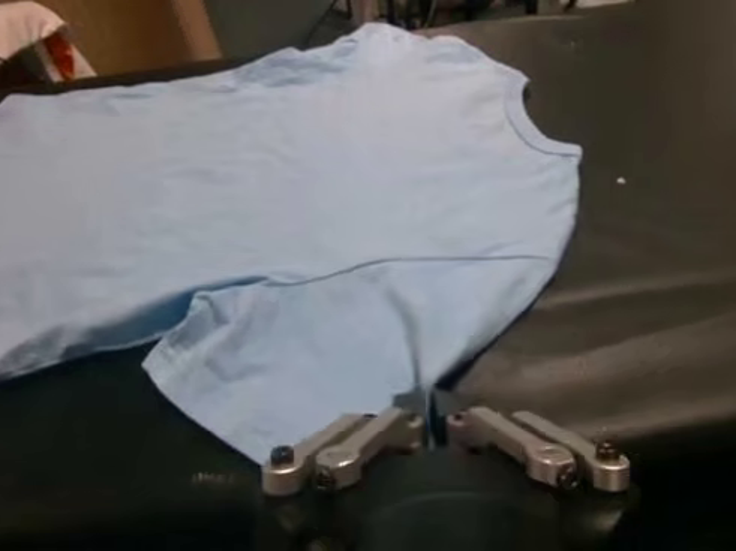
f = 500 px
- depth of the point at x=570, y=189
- 323 mm
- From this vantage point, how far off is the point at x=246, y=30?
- 3288 mm
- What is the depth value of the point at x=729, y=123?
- 355 mm
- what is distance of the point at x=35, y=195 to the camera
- 418 mm
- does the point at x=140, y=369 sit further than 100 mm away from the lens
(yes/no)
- yes
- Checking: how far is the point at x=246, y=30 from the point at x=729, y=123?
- 3451 mm
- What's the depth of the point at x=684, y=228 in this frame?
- 284 mm
